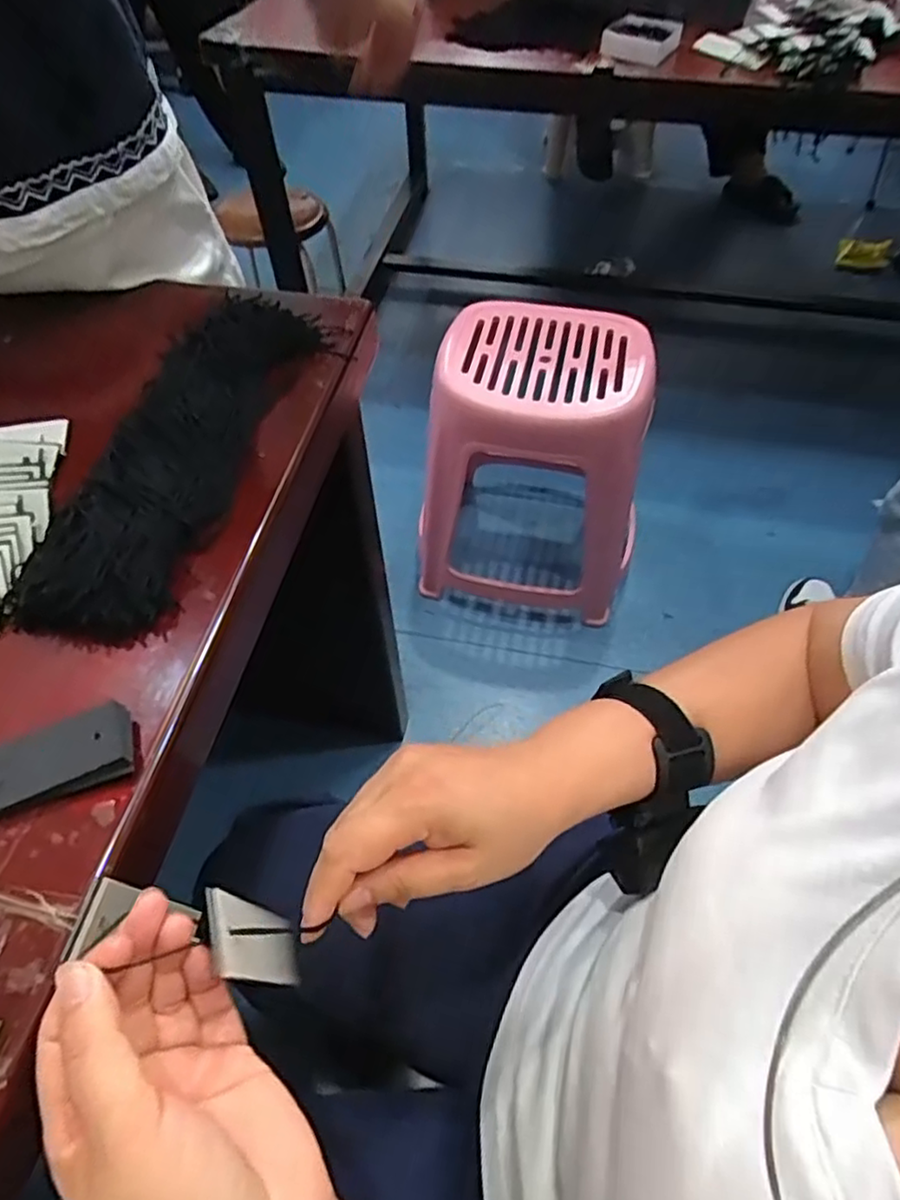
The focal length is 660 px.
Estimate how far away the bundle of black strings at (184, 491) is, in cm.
43.6
